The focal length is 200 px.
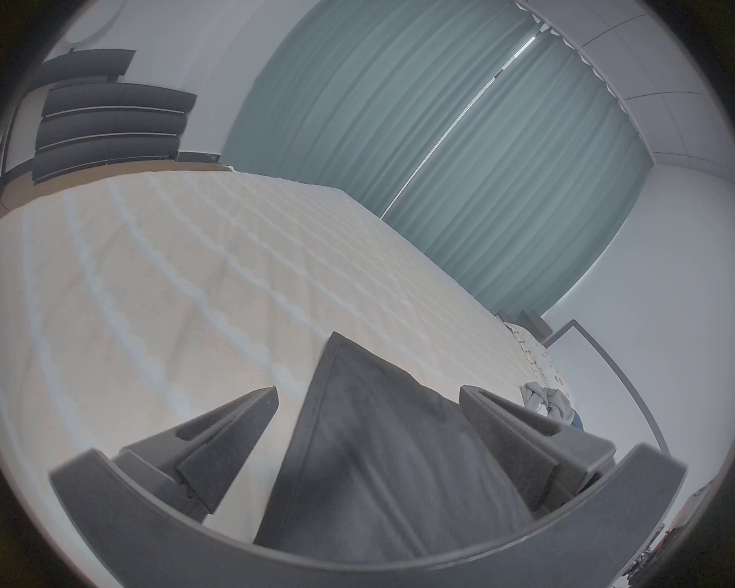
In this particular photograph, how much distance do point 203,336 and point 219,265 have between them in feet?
0.342

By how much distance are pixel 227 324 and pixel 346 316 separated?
0.164 metres

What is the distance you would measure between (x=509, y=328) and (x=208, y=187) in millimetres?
1762

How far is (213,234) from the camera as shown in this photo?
23.6cm

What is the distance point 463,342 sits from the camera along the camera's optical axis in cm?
50.8

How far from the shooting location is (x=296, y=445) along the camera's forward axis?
131 mm

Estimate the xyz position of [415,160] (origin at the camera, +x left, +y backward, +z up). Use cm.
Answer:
(-33.8, -119.3, 92.5)

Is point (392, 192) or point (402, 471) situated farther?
point (392, 192)

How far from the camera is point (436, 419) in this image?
230 mm

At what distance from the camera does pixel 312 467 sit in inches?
4.77

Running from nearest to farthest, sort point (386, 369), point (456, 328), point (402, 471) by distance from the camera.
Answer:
point (402, 471), point (386, 369), point (456, 328)

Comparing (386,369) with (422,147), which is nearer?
(386,369)

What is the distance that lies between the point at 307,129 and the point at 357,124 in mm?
390

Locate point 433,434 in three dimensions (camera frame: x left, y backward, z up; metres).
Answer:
(-0.084, -0.208, -0.174)

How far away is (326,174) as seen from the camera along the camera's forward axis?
1332 millimetres

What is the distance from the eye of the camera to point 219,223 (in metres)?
0.259

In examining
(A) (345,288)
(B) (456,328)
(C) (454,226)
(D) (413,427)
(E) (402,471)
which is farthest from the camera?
(C) (454,226)

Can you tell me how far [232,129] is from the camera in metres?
1.269

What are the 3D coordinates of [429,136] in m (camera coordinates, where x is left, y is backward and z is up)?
(-0.433, -1.099, 1.071)

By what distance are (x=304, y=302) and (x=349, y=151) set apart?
56.00 inches

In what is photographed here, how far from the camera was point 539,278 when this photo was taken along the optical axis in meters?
1.388

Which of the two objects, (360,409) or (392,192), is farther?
(392,192)

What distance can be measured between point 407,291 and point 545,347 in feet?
5.373
